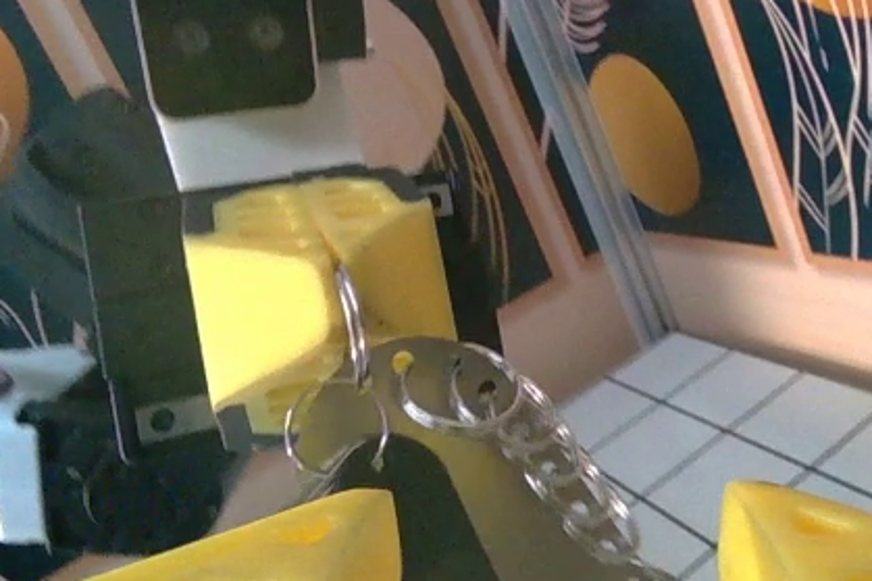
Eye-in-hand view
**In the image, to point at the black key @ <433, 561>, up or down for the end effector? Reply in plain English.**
Down, toward the black key @ <433, 561>.

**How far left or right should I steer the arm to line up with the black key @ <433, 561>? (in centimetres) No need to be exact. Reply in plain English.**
2 centimeters left, approximately.

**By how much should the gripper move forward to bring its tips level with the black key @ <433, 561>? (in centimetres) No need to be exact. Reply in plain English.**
Something like 4 centimeters.

